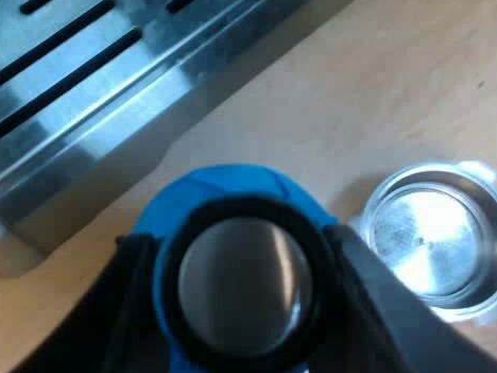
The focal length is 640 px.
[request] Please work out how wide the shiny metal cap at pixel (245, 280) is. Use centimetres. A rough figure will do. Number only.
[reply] 2
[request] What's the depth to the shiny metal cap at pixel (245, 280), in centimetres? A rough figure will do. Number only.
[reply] 9
